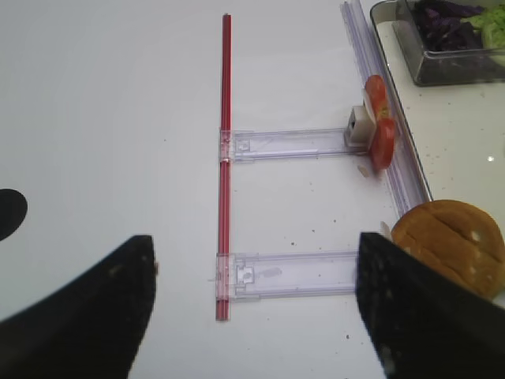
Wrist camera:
### Determine the left-right offset of the thin red strip from the fingertips. Measure in inches. Just the number. Positive means right.
-0.9

### Determine the left-right offset of the tomato slice at pixel column 381, row 150 from the fingertips. Measure in inches. Just the number. Count right as positive.
4.6

### Along the gripper's forward direction, how far do the fingertips have left to the thin red strip, in inches? Just the number.
6.2

### Along the gripper's pointing direction, would the tomato slice at pixel column 381, row 150 lie beyond a 4 inches advance?
yes

